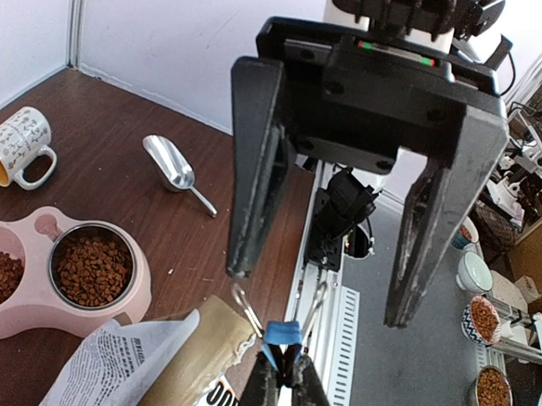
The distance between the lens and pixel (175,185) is 0.501 metres.
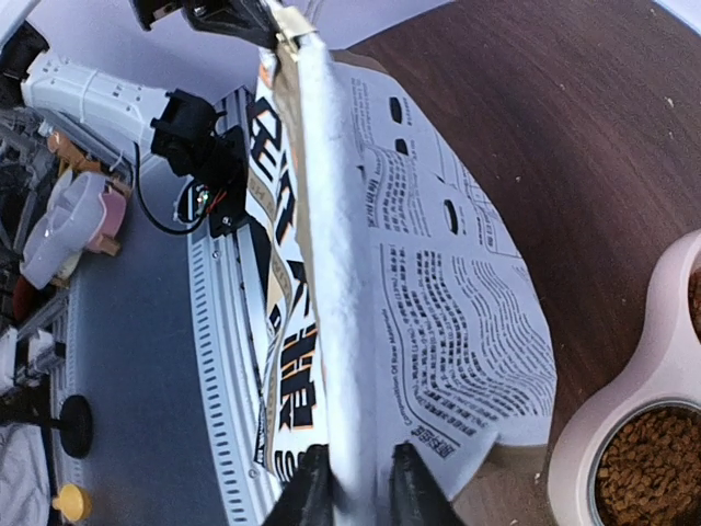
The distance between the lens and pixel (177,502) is 0.349 metres.
